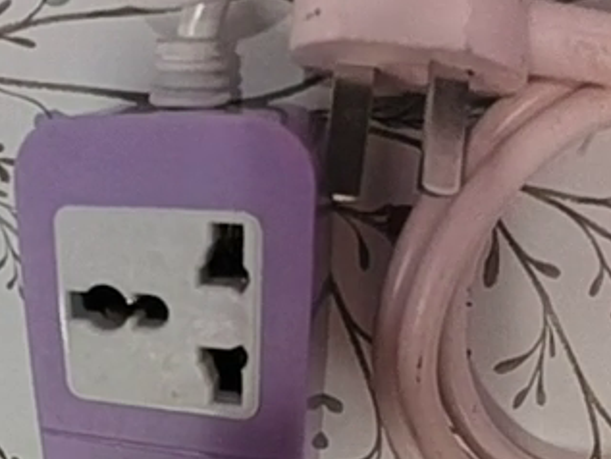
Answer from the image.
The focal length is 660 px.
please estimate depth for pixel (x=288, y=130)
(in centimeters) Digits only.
9.3

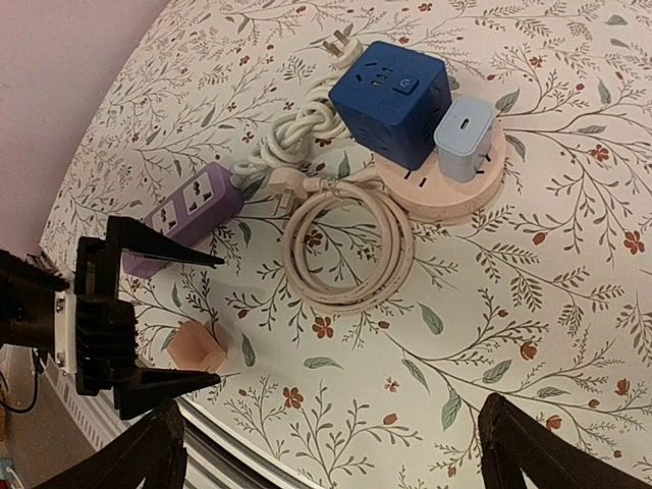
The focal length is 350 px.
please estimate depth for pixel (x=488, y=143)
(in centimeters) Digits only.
20.3

